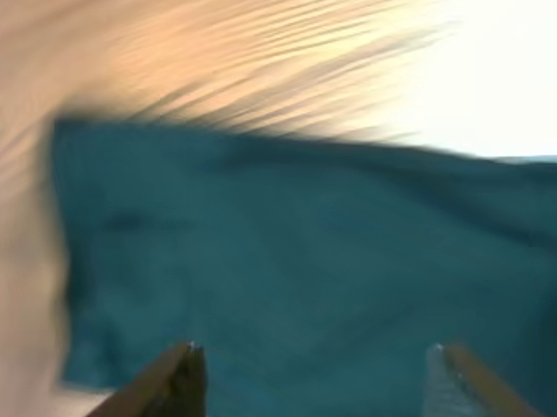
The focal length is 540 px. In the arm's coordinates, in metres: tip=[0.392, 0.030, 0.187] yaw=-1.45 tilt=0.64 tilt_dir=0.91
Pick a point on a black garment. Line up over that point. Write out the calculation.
Black garment: pixel (315, 256)
Where the gripper would land: (497, 246)
Gap right in the picture ≈ -0.102 m
Gap up in the picture ≈ -0.012 m
Picture right, in the arm's axes = (cos(yaw), sin(yaw)) = (cos(-1.45), sin(-1.45)) = (0.121, -0.993)
Picture up, in the arm's axes = (-sin(yaw), cos(yaw)) = (0.993, 0.121)
Move = gap right * picture right + gap up * picture up = -0.102 * (0.121, -0.993) + (-0.012) * (0.993, 0.121) = (-0.024, 0.100) m
Target = tip + move = (0.392, 0.030) + (-0.024, 0.100) = (0.368, 0.130) m
Distance to move = sqrt((-0.024)^2 + 0.100^2) = 0.103 m
Lined up already (within 0.02 m)? 0.103 >= 0.02, so no
